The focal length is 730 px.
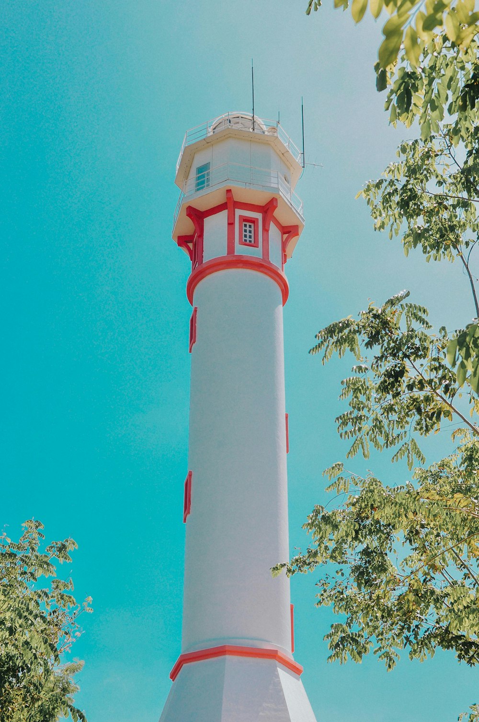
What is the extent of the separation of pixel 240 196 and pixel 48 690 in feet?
50.8

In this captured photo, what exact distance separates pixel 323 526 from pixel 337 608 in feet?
5.43

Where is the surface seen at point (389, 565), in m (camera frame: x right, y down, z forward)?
(2.43, 3.30, 11.77)

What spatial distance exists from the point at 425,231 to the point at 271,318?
1184cm

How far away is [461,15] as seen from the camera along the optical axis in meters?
4.04

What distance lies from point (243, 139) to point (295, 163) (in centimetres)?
212

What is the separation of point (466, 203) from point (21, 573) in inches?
469

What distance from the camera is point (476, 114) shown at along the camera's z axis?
8047 millimetres

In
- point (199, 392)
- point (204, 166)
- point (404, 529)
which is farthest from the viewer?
point (204, 166)

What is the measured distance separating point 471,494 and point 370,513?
5.63ft

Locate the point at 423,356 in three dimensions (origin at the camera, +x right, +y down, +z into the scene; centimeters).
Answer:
(278, -6, 1101)

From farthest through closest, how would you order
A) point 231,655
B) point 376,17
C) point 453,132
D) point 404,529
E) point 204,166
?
point 204,166 > point 231,655 > point 404,529 > point 453,132 > point 376,17

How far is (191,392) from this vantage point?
70.6 feet

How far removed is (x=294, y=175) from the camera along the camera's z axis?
26281mm

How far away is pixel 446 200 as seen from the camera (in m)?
11.1

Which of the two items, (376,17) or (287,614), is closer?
(376,17)

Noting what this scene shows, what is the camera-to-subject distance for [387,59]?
4.01 meters

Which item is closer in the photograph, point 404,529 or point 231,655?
point 404,529

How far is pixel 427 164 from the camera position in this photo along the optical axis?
11102 millimetres

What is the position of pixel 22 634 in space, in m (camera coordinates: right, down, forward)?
(-4.27, 5.36, 14.32)

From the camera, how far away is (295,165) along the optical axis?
85.6 ft

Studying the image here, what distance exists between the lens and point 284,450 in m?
20.8

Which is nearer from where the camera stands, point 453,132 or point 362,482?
point 453,132
